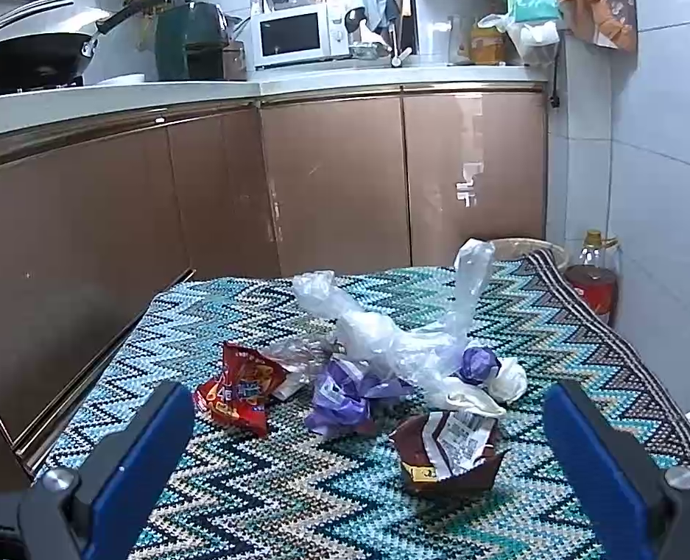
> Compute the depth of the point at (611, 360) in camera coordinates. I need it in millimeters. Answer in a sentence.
From where the picture was taken, the point at (611, 360) is about 401 millimeters away.
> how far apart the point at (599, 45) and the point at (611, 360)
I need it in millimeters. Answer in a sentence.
Taking depth into account, the point at (599, 45) and the point at (611, 360) are 999 millimeters apart.
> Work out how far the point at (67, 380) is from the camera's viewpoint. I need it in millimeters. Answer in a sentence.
From the viewpoint of this photo, the point at (67, 380) is 517 millimeters away.
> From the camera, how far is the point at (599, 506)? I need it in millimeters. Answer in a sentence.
Along the camera's viewing axis, the point at (599, 506) is 75 millimeters out.
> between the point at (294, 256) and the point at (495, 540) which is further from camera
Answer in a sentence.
Between the point at (294, 256) and the point at (495, 540), the object deeper in the scene is the point at (294, 256).
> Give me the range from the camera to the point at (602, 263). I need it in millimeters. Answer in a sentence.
The distance from the camera to the point at (602, 263) is 1118 millimeters.
